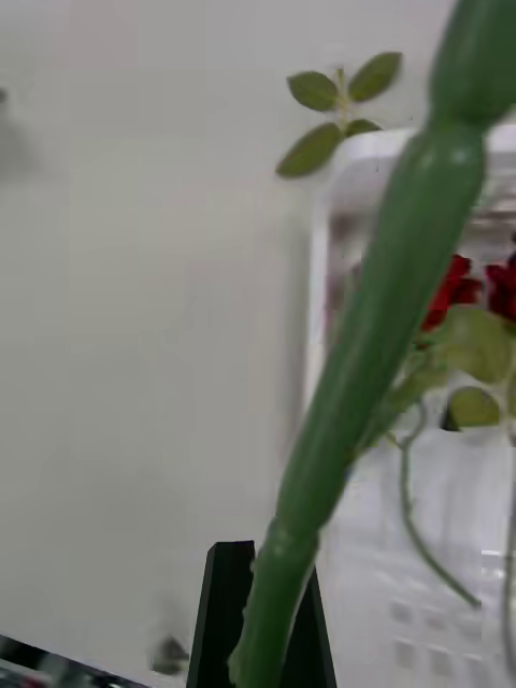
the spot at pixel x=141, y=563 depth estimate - 45 centimetres
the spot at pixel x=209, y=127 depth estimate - 38 centimetres
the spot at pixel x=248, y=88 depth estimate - 37 centimetres
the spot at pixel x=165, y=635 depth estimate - 45 centimetres
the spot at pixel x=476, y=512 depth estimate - 34 centimetres
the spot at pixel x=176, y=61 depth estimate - 39 centimetres
